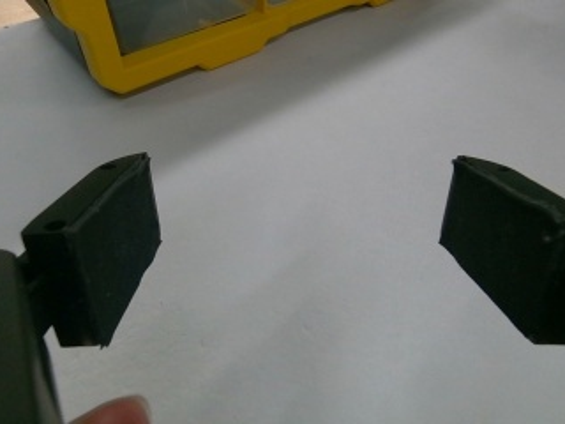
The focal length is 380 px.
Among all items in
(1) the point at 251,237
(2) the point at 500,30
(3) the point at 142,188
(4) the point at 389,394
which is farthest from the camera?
(2) the point at 500,30

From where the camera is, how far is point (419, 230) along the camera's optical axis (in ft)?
0.685

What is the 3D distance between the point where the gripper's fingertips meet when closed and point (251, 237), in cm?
9.3

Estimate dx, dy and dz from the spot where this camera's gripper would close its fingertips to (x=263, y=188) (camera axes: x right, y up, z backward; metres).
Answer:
(-0.014, 0.009, -0.110)

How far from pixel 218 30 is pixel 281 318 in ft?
0.689

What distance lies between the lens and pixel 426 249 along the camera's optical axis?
20.1 cm

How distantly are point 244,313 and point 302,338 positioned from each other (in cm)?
2.8

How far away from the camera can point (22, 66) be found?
0.271m

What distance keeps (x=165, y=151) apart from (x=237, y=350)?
0.128 meters

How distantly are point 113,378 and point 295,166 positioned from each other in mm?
144

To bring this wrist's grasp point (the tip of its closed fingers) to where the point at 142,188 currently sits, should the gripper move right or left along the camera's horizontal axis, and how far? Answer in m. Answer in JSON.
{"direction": "left", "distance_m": 0.039}

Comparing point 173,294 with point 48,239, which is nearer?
point 48,239

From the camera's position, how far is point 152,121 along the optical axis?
0.246 m

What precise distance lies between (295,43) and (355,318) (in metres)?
0.238

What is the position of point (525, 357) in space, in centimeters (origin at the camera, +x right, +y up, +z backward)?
(10.8, -6.5, -17.1)

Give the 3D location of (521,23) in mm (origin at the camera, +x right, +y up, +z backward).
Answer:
(234, 184, -374)

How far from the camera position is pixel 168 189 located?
21.1 cm

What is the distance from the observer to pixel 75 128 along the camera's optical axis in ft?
0.774

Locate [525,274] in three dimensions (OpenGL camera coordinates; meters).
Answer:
(0.050, -0.013, -0.078)

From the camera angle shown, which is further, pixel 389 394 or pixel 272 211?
pixel 272 211

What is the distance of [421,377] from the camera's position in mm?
162

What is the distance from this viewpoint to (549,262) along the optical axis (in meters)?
0.072

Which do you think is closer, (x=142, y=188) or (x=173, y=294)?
(x=142, y=188)

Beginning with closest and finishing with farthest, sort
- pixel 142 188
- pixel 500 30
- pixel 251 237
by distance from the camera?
pixel 142 188 → pixel 251 237 → pixel 500 30

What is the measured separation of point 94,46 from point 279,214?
0.144m

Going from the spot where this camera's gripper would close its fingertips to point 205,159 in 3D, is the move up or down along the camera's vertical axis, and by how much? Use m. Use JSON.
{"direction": "up", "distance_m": 0.026}

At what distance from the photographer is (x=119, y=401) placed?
145 mm
